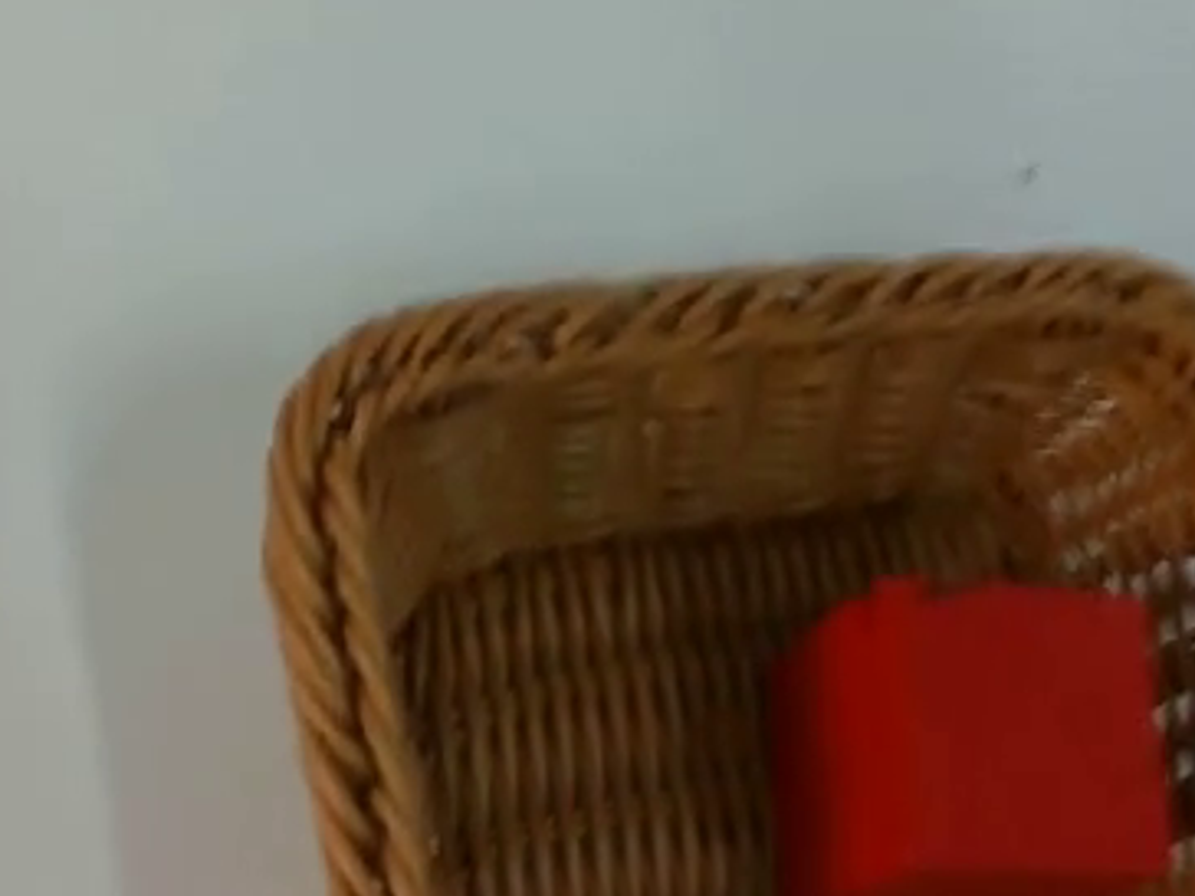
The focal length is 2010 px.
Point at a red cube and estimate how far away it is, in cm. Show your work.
Position in the image: (970, 749)
Edges: (776, 751), (1160, 751)
Apparent size = 1160 - 776 = 384 px
Physical size ≈ 6.6 cm
Distance = focal length * physical size / apparent size = 2010 * 6.6 / 384 = 34.5 cm
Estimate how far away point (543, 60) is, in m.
0.419
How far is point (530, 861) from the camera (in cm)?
35.7
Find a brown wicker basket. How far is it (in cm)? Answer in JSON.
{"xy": [569, 503], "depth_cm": 36.6}
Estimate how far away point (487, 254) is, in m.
0.403
